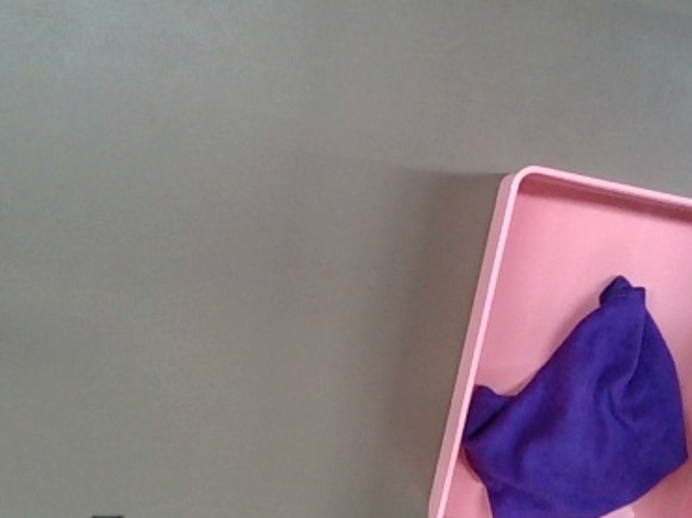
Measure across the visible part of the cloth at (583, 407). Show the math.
Physical span ~ 18.8 cm
Opposite edges: (466, 456), (675, 369)
Span in pixels = sqrt((675 - 466)**2 + (456 - 369)**2) = 226 px
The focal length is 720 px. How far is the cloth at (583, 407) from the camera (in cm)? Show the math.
Depth = focal length * physical span / span in pixels = 720 * 18.8 / 226 = 59.9 cm
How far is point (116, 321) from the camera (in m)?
0.589
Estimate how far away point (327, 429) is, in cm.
61.3
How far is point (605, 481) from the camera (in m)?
0.605
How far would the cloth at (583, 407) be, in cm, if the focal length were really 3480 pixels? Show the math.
Depth = focal length * physical span / span in pixels = 3480 * 18.8 / 226 = 289.5 cm
